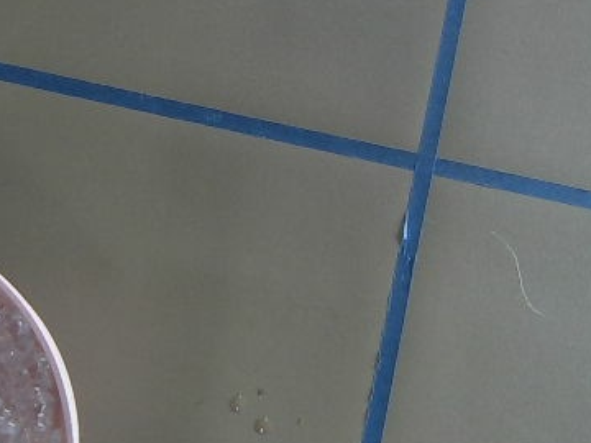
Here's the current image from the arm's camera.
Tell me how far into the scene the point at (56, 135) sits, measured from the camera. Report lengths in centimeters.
41.3

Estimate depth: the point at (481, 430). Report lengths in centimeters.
40.7

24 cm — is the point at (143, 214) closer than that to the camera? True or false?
false

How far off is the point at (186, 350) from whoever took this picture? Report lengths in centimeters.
40.4

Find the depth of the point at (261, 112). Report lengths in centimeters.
42.0

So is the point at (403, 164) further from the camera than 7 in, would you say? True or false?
true

